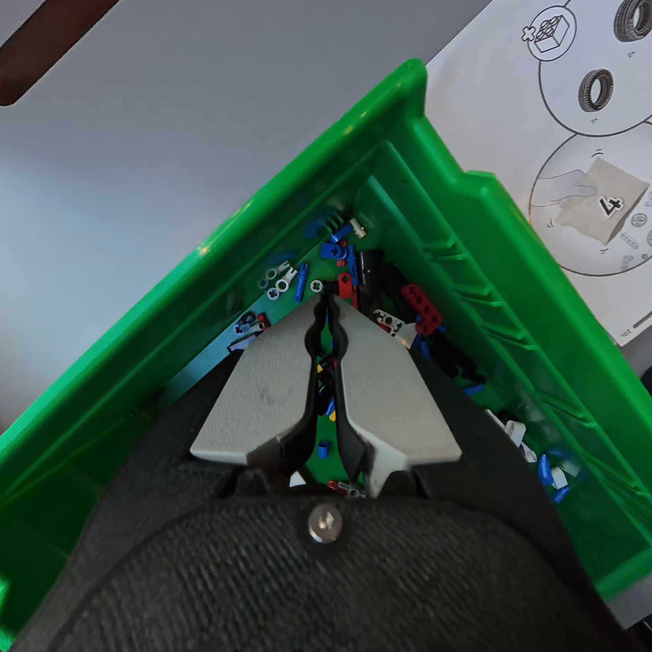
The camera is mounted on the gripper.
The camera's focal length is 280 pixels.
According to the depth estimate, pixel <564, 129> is 157 mm from the camera.
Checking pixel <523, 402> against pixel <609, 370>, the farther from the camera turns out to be pixel <523, 402>.
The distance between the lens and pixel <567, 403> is 121 mm.
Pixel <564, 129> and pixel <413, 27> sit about 100 mm from each other.
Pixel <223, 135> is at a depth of 159 mm.
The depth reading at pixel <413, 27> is 152 mm.
